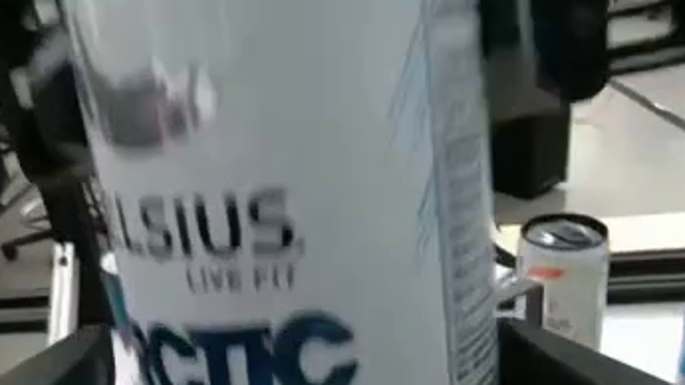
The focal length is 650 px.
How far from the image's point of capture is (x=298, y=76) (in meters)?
0.074

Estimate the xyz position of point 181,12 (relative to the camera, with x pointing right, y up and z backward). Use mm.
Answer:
(-18, 20, -71)

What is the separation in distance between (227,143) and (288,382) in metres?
0.030

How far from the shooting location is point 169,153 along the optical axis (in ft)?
0.245

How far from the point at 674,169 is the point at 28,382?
10.791ft

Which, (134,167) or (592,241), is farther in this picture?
(592,241)

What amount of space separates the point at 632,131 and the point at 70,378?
3.735m

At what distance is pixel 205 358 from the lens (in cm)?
7.8

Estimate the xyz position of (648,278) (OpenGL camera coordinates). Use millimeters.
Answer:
(289, -85, -663)

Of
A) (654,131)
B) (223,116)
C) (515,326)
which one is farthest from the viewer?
(654,131)

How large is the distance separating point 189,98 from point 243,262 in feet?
0.066

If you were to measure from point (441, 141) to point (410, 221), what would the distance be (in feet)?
0.035

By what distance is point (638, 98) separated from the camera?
13.189 feet

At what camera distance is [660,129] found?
137.57 inches

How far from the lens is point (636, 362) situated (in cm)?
56.0

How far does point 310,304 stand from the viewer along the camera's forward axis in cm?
7.8

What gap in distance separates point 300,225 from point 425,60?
0.081ft

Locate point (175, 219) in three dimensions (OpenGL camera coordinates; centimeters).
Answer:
(-2.0, -0.3, -7.6)

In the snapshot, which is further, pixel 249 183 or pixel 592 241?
pixel 592 241

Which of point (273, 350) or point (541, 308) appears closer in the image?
point (273, 350)

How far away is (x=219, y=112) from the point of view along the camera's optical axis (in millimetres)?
73

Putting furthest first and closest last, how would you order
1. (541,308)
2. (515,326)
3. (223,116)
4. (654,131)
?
(654,131), (541,308), (515,326), (223,116)

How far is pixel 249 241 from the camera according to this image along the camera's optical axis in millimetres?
76
